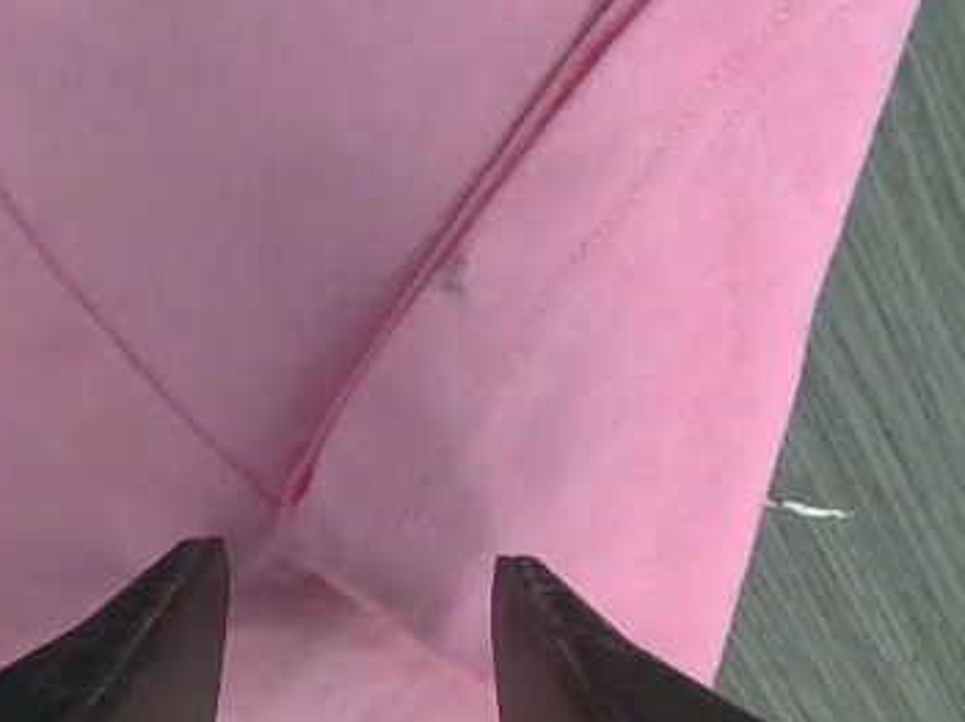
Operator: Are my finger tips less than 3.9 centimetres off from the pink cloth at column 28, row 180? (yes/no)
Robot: No
